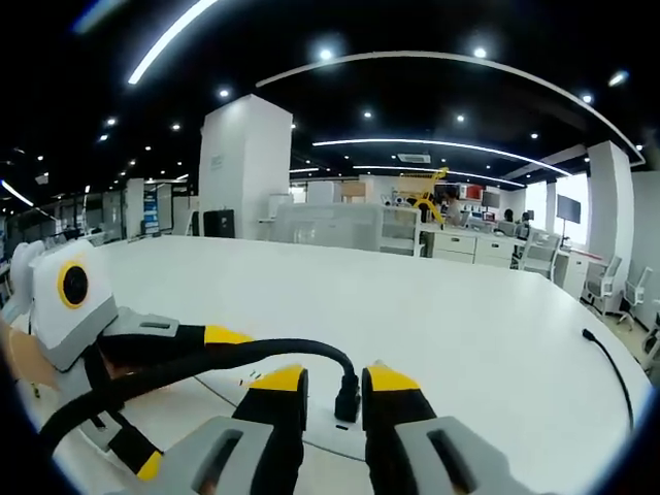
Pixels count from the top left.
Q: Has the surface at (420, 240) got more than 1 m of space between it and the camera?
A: Yes.
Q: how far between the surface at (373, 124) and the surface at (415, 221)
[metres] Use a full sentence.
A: The real-world distance between the surface at (373, 124) and the surface at (415, 221) is approximately 3.20 m.
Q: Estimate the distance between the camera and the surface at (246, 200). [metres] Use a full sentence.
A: The surface at (246, 200) sits 2.55 m from the camera.
